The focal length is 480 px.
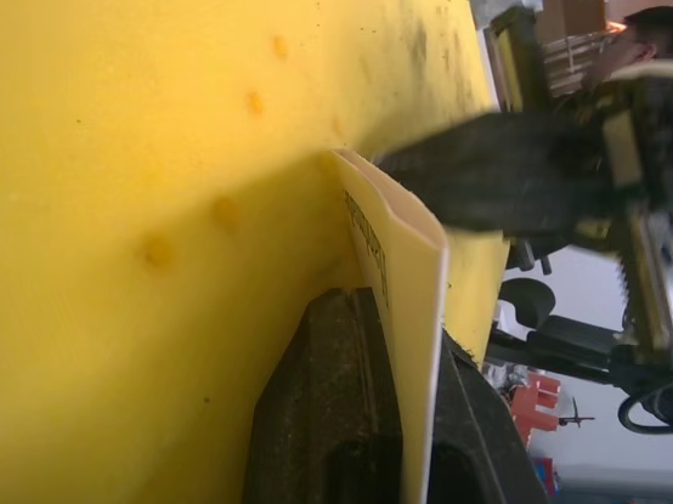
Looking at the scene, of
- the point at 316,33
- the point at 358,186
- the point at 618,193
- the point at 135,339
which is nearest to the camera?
the point at 135,339

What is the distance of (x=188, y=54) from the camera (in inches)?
2.85

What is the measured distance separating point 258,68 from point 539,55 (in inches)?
4.54

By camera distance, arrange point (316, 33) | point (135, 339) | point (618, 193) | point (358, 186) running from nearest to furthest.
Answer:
point (135, 339)
point (358, 186)
point (316, 33)
point (618, 193)

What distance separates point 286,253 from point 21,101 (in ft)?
0.152

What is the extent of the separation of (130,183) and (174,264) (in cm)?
1.2

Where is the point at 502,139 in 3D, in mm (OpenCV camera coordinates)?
(42, -28, 123)

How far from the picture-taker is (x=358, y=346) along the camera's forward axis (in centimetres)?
7.0

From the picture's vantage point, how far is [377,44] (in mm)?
143

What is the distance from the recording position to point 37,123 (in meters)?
0.052

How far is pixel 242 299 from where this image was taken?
74mm

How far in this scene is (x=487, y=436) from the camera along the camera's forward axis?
6.1cm

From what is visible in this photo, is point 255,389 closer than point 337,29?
Yes

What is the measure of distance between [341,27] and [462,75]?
15.5 cm

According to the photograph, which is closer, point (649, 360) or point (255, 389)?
point (255, 389)

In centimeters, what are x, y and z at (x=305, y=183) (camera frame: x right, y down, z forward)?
(-0.6, -1.3, 9.6)

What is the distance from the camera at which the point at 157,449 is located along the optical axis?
0.059 meters

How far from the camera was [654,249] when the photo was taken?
134mm

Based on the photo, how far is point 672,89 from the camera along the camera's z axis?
0.132 m

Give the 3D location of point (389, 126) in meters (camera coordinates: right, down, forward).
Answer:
(0.016, -0.037, 0.144)

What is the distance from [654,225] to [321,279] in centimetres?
9.9

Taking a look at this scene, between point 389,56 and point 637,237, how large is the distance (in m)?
0.090

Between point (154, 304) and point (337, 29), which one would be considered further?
point (337, 29)
